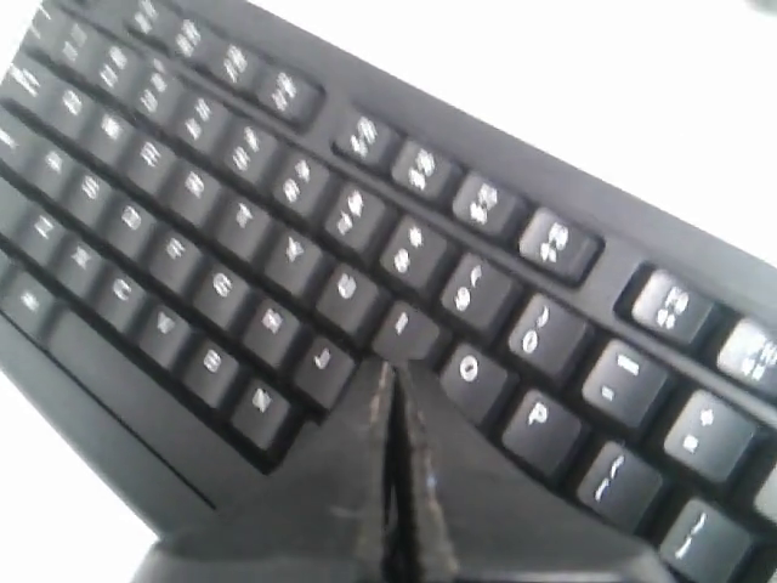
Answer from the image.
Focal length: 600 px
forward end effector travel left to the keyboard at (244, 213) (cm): 6
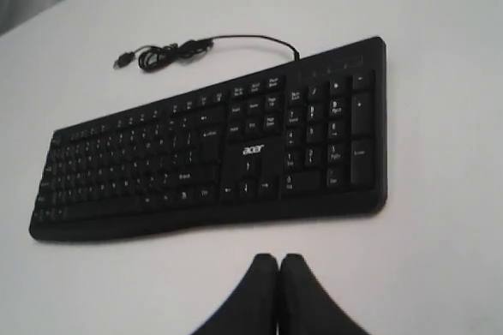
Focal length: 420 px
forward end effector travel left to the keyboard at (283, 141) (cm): 24
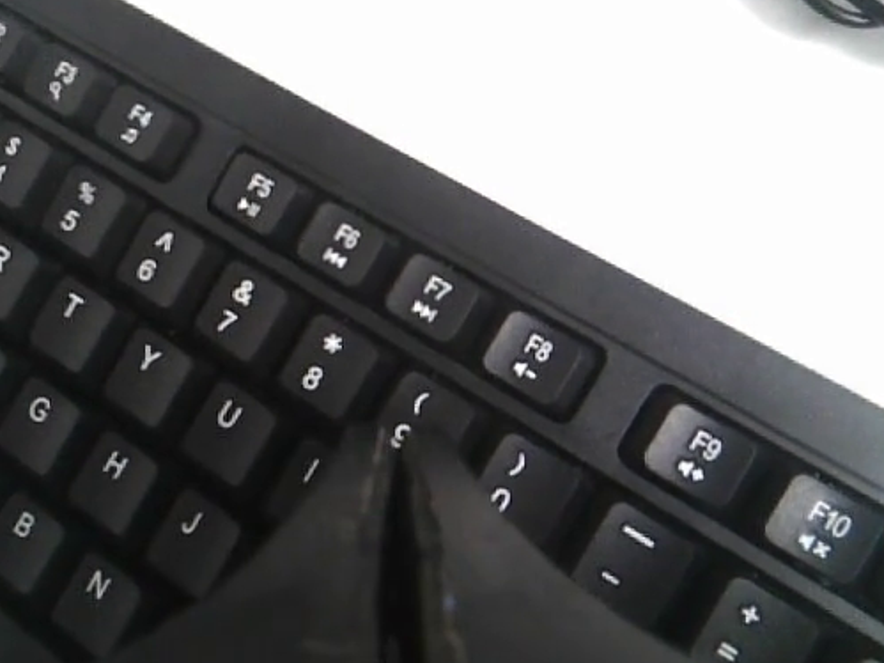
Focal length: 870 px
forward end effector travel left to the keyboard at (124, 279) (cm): 5
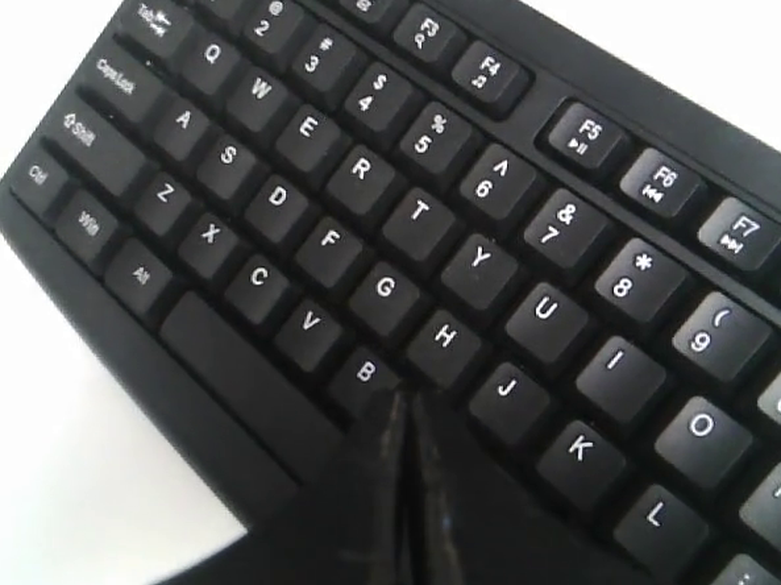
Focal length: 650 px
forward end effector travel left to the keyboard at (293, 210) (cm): 6
